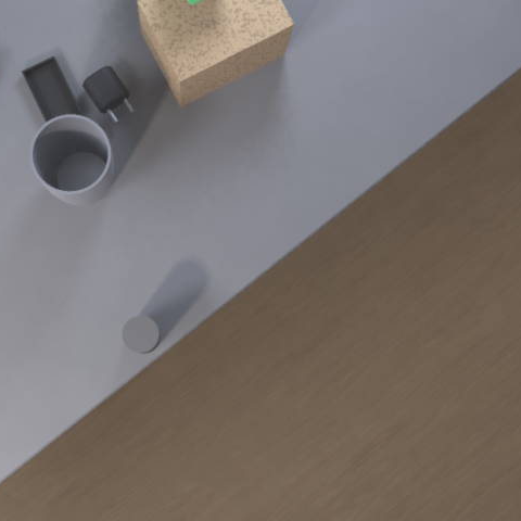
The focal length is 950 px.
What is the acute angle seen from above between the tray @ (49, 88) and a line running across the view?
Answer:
63 degrees
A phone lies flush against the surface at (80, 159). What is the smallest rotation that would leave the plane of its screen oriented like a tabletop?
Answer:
1 degree
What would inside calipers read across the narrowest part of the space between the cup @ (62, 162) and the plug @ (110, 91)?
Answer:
3.2 cm
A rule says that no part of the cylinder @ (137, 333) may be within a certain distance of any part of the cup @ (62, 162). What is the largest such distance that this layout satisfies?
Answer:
11.7 cm
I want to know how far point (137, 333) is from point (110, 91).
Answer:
24.4 cm
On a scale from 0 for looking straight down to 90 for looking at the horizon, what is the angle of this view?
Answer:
8 degrees
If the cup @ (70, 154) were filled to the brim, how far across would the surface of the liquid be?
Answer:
6.7 cm
